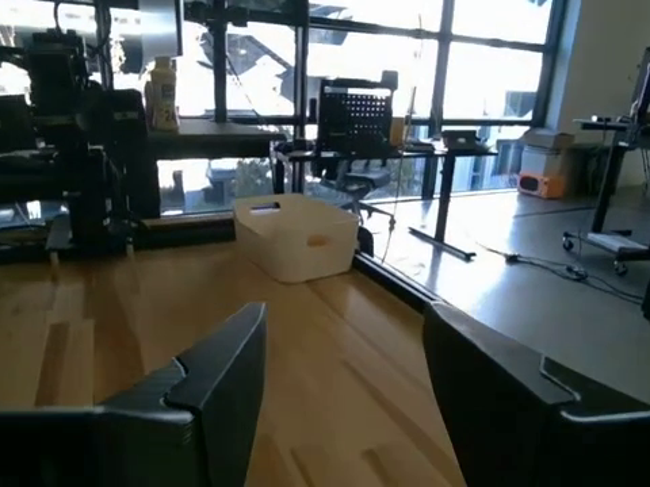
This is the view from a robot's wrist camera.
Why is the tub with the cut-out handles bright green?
It isn't green; it's white or cream.
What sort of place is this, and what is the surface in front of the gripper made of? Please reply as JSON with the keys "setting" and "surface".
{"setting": "indoor workspace or lab with large windows", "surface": "wood"}
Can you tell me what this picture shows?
A dark two-fingered gripper points across a wooden surface towards a pale plastic tub, with desks, a chair and large bright windows behind it.
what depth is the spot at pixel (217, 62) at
146.8 cm.
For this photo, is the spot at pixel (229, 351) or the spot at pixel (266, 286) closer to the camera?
The spot at pixel (229, 351).
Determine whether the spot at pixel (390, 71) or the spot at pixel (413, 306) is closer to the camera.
The spot at pixel (413, 306).
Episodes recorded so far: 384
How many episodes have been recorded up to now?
384 episodes
